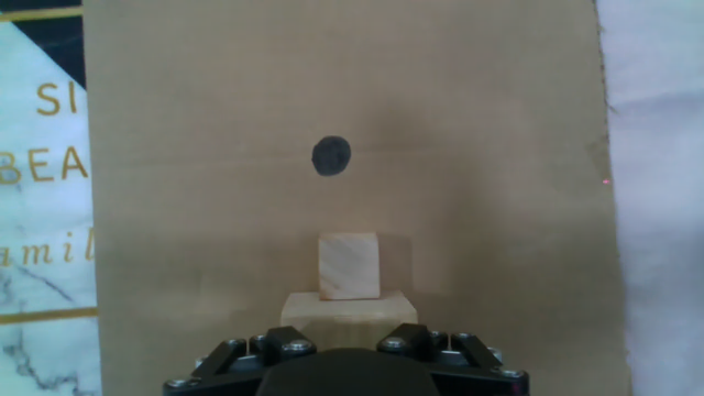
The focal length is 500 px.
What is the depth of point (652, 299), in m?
0.279
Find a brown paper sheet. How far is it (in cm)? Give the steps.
Pixel: (453, 83)
Edges: (95, 198), (612, 198)
Apparent span = 612 - 95 = 517 px
True span: about 28.7 cm
Depth = focal length * true span / apparent span = 500 * 28.7 / 517 = 27.8 cm
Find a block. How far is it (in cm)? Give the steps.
Pixel: (348, 263)
Edges: (349, 233), (349, 298)
Apparent span = 298 - 233 = 65 px
True span: about 2.6 cm
Depth = focal length * true span / apparent span = 500 * 2.6 / 65 = 20.0 cm
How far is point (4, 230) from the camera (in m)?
0.278
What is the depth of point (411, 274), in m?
0.276
